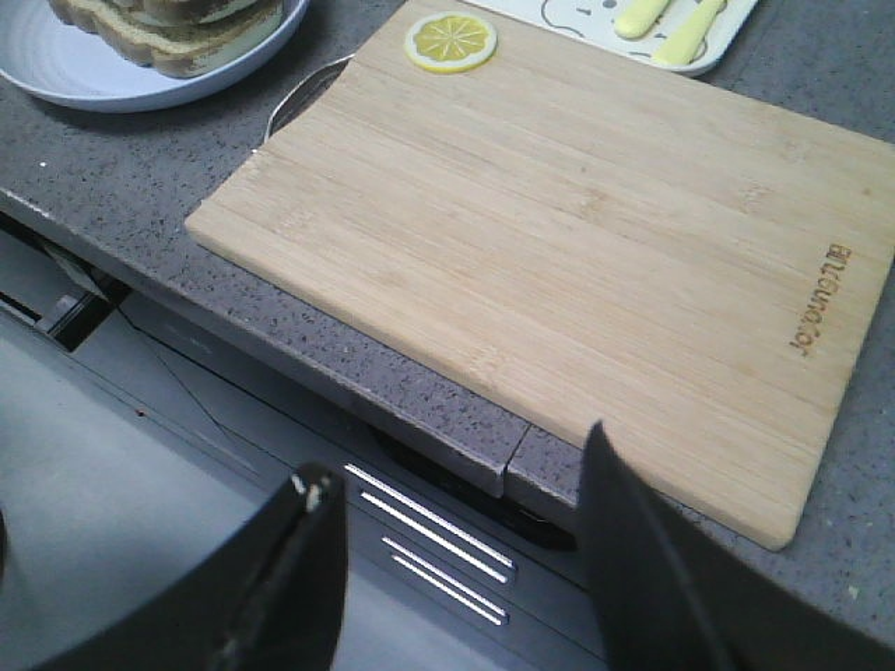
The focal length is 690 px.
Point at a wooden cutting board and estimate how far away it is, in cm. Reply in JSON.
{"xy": [597, 236], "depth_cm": 35.6}
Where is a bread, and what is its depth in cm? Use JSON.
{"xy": [175, 49], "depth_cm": 44.1}
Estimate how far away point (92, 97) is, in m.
0.409
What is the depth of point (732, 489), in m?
0.286
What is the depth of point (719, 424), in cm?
30.0
